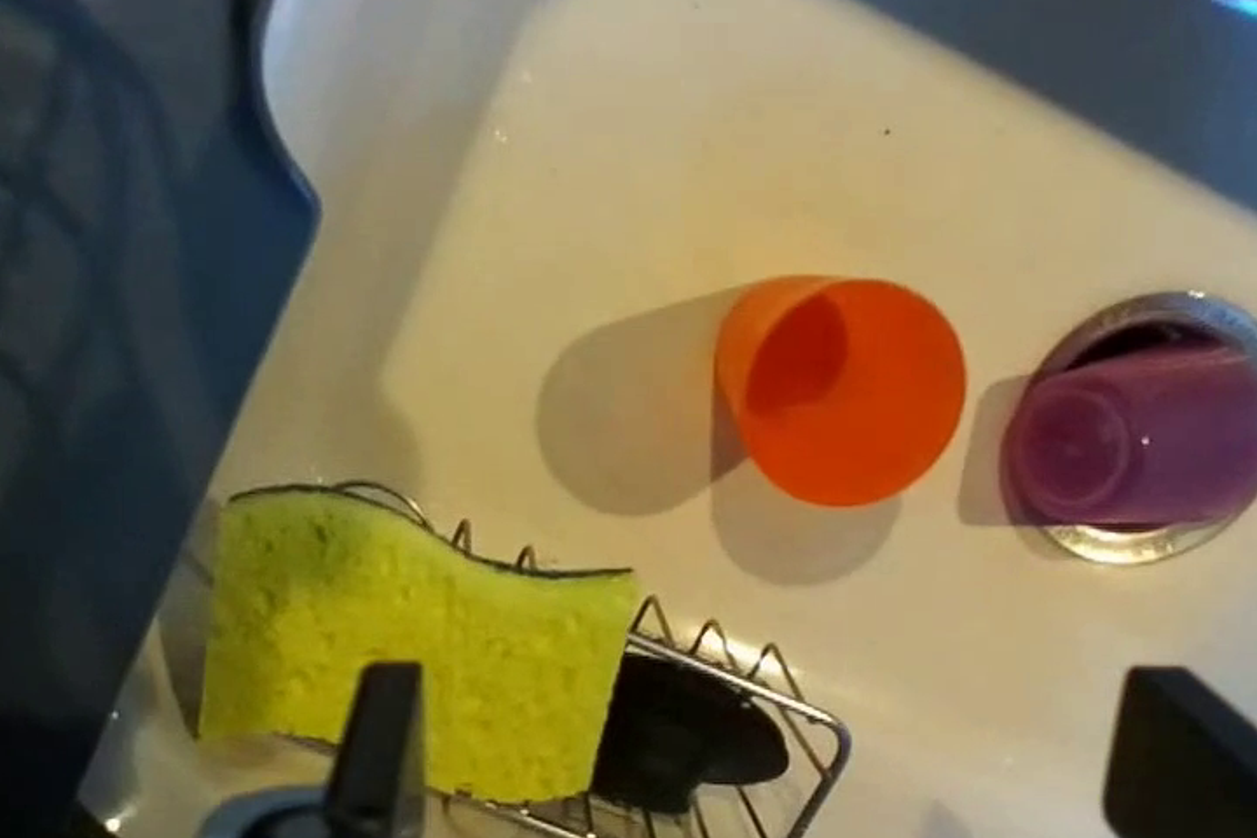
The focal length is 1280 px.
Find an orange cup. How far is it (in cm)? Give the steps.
Location: (835, 346)
Edges: (841, 280), (841, 505)
Apparent size = 505 - 280 = 225 px
Actual size ≈ 7.5 cm
Depth = focal length · actual size / apparent size = 1280 · 7.5 / 225 = 42.7 cm
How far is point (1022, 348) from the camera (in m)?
0.501
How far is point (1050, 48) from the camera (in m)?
0.464
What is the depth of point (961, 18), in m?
0.461
